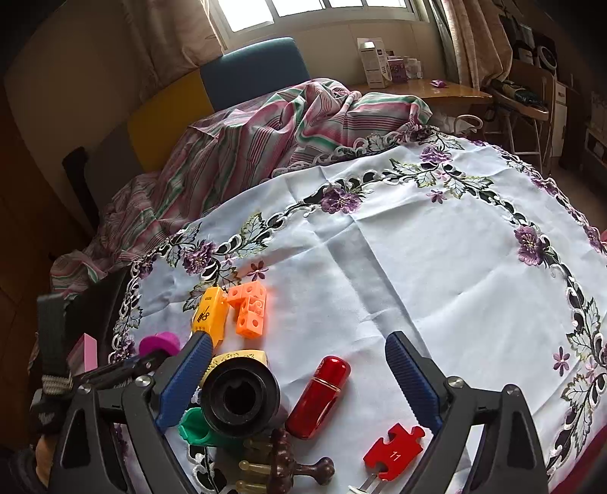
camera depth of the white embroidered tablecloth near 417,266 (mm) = 222
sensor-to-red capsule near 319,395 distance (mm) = 157
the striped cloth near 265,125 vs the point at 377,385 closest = point at 377,385
